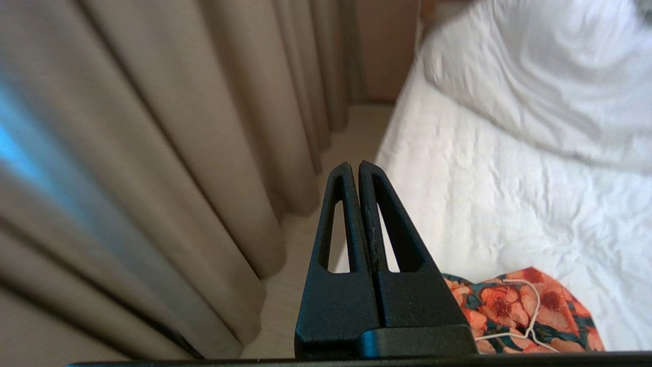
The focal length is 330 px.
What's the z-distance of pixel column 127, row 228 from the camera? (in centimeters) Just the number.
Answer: 69.6
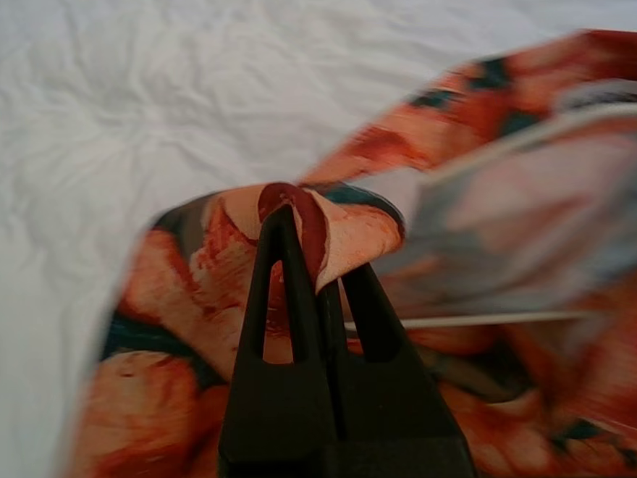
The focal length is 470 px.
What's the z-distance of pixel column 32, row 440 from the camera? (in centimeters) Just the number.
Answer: 37.1
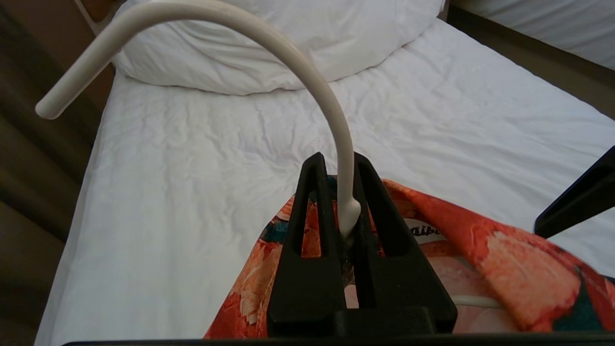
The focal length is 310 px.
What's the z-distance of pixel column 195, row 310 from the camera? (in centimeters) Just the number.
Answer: 49.5
